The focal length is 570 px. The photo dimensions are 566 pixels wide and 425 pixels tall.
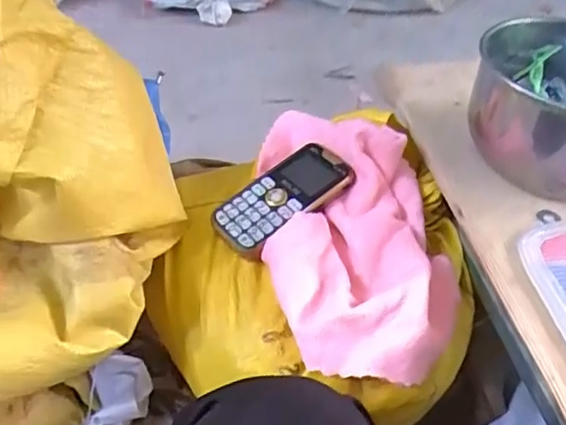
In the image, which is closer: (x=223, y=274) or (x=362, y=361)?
(x=362, y=361)

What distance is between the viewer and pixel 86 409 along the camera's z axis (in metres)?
0.51

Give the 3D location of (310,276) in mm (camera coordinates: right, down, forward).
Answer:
(22, 51, 461)

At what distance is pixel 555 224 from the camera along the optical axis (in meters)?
0.44

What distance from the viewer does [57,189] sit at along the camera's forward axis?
39.6 centimetres

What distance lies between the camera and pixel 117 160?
16.77 inches

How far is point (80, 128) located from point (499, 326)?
367 millimetres

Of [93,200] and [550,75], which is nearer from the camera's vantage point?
[93,200]

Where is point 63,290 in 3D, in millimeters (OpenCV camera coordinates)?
(-164, 58, 431)

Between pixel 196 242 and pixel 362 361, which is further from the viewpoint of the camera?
pixel 196 242

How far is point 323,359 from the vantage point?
1.407ft

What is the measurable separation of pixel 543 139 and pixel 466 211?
80mm

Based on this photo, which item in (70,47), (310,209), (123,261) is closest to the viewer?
(70,47)

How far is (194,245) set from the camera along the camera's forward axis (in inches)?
19.98

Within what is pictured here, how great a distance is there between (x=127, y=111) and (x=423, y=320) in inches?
10.74

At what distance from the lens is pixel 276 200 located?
500 mm

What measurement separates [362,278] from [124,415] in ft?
0.75

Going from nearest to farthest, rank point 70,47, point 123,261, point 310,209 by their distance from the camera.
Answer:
point 70,47, point 123,261, point 310,209

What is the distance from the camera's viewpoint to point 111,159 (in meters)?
0.42

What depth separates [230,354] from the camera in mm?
460

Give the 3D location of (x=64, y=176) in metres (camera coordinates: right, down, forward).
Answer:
(-0.152, -0.025, 0.399)

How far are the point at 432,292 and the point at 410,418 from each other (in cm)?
11.6

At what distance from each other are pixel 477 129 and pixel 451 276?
0.425ft
